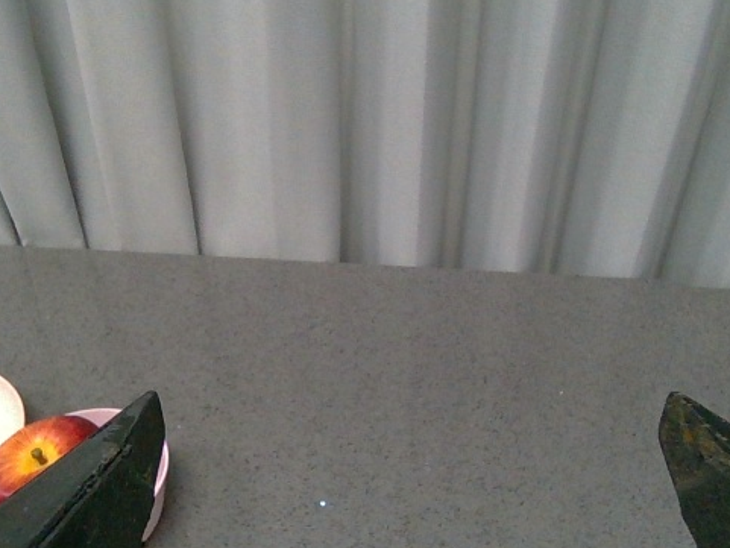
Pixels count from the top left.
<question>how far is the apple near (41, 442) off the gripper centerline, left or right?
[1] 18.1 cm right
[2] 18.1 cm left</question>
<answer>2</answer>
<question>How far does the arm still need to advance before the fingertips are even with the apple near (41, 442)?
[1] 34.6 cm
[2] 16.5 cm</question>
<answer>2</answer>
